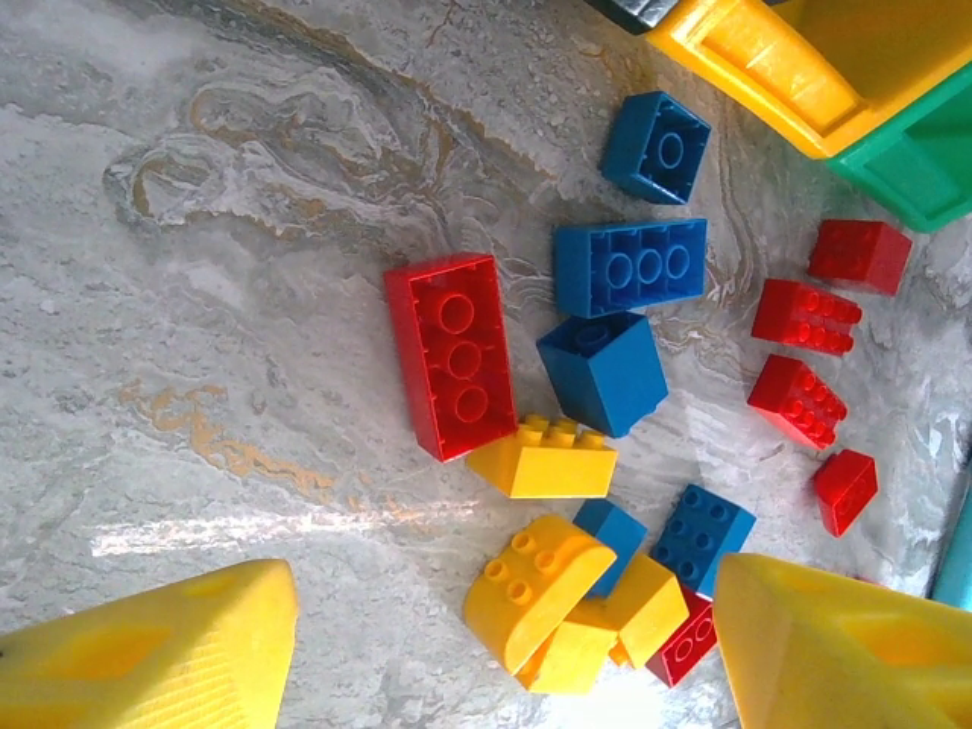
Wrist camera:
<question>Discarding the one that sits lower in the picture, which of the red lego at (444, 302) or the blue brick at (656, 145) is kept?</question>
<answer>The blue brick</answer>
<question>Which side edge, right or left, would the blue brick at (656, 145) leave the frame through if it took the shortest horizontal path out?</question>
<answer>Right</answer>
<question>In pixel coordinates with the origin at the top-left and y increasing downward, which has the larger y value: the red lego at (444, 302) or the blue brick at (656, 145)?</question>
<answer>The red lego</answer>
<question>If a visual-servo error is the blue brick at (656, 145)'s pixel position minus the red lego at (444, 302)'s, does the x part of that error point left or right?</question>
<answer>Right</answer>
